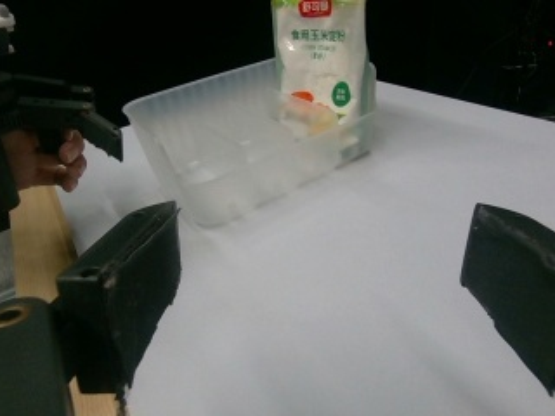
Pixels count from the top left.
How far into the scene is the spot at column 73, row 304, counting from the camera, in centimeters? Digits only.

6.3

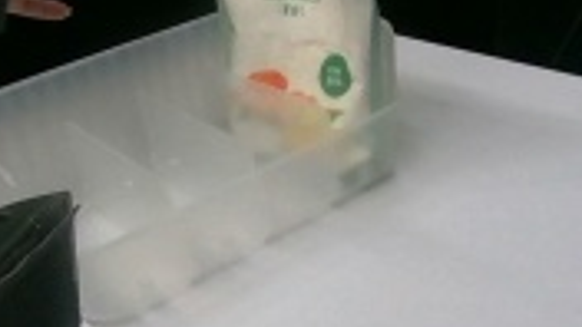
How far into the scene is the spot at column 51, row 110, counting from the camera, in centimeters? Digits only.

43.3

